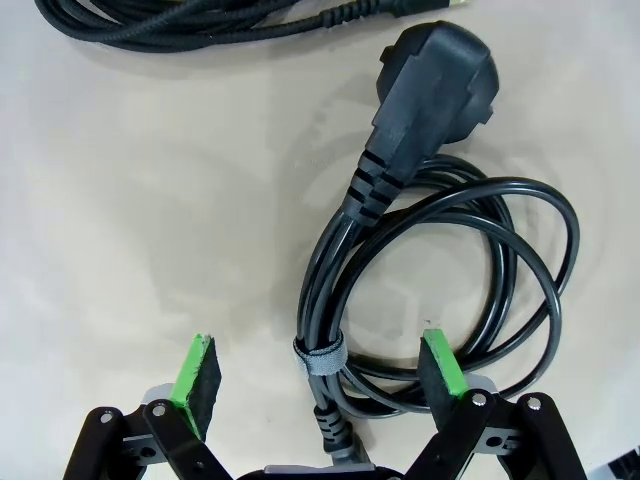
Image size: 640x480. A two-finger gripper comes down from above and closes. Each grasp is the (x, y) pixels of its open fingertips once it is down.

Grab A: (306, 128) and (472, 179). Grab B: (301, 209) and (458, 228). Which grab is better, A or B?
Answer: A

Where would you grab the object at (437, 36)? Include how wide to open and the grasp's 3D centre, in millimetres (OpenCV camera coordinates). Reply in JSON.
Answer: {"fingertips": [[325, 103], [483, 156]], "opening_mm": 55, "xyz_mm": [28, -36, 105]}

